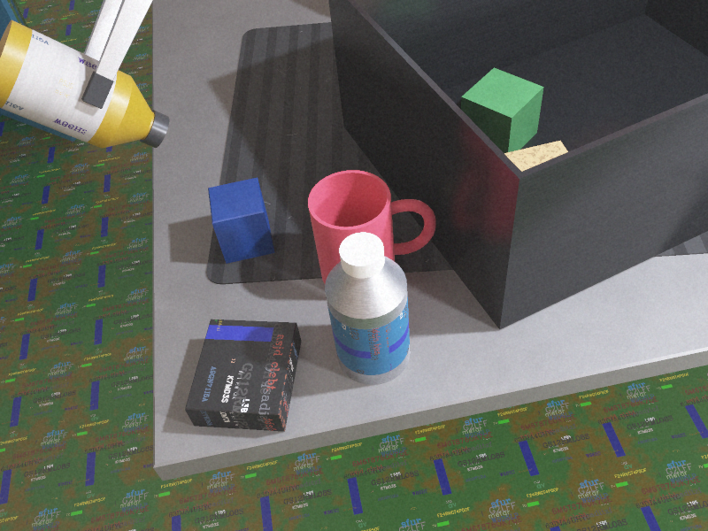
- the mug located at <357, 208> vs the bottle located at <368, 311> nearer camera: bottle
- the point at <480, 116> vs the point at <524, 455> nearer camera: point at <480, 116>
- the point at <518, 292> vs the point at <567, 55> nearer camera: point at <518, 292>
- the point at <347, 332> vs the cube located at <504, 109> nearer camera: point at <347, 332>
- the block located at <241, 220> vs the point at <555, 33> nearer camera: block located at <241, 220>
- the point at <477, 56> distance from lens (cm): 77
- spatial distance the mug located at <357, 208> to the bottle located at <368, 311> (cm): 15
